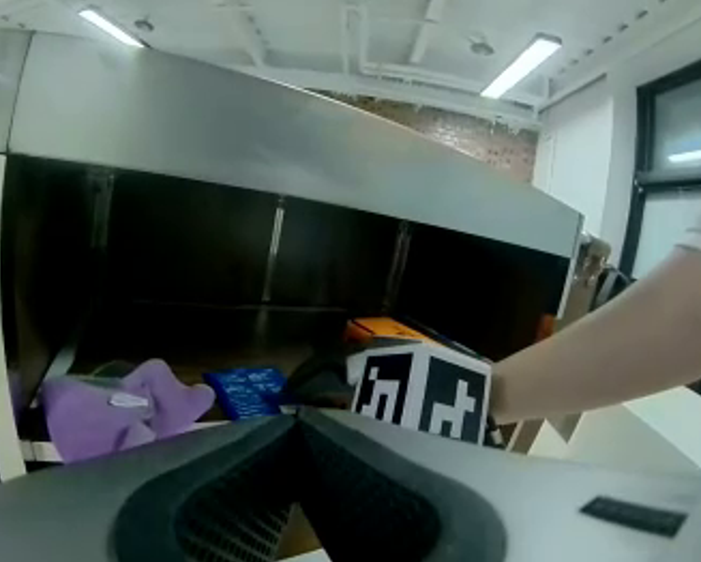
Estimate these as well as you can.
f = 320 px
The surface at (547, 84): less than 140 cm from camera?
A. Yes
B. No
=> B
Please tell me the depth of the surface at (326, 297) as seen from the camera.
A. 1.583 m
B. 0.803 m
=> B
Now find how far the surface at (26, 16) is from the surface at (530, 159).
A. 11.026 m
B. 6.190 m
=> B
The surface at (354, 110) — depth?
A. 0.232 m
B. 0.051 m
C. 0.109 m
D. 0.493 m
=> A
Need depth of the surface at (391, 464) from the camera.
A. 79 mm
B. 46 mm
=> A
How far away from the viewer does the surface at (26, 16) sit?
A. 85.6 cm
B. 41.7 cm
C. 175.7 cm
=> C
